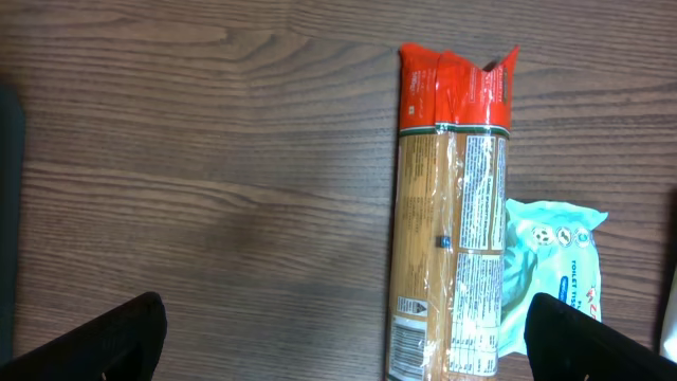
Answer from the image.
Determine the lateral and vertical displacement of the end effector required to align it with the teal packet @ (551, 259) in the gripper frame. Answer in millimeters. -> right by 150mm, down by 78mm
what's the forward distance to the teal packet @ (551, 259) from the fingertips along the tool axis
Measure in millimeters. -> about 126mm
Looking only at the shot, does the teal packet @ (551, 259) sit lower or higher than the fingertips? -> higher
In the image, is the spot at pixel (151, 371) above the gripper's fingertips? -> no
